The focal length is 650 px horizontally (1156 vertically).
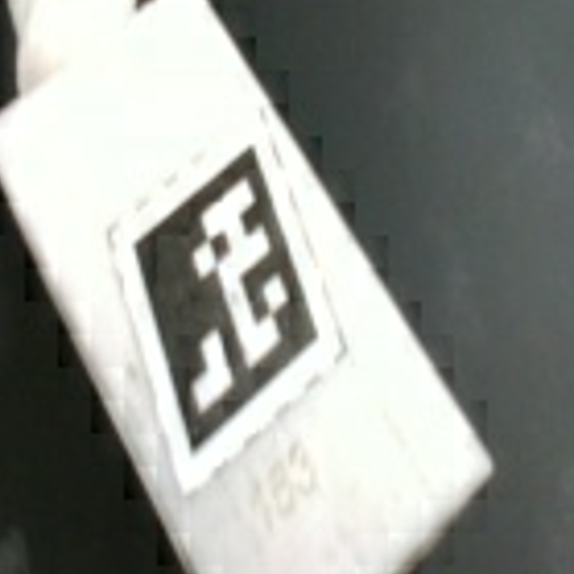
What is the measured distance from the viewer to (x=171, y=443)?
89 mm

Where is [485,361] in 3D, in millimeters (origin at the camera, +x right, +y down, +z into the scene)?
(39, 8, 131)

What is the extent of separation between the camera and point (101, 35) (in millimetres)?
113

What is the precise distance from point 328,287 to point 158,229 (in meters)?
0.025

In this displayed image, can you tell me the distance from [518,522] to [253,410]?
60mm

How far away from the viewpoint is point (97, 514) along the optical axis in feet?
0.396

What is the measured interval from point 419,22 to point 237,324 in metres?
0.076

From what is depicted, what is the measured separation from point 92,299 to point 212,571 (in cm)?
2.8

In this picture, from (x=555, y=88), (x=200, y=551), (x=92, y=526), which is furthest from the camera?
(x=555, y=88)

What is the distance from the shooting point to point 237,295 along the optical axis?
3.70 inches

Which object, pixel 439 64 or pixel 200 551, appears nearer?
pixel 200 551

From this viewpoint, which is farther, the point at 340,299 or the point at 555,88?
the point at 555,88

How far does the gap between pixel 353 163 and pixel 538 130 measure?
4.1 centimetres

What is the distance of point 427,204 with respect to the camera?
138 mm

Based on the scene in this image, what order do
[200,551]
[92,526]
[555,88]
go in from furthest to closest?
[555,88], [92,526], [200,551]

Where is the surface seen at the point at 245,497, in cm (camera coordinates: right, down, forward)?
(-0.6, 1.6, 8.7)

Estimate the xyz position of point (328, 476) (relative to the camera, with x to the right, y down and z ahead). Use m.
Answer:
(0.006, 0.014, 0.088)

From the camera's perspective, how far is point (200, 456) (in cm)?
8.8

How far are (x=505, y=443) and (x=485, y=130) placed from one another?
3.9 cm

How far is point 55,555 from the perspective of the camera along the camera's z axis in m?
0.119

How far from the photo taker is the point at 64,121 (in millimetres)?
100

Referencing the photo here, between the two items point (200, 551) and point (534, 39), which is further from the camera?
point (534, 39)

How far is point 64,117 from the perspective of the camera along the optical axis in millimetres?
100
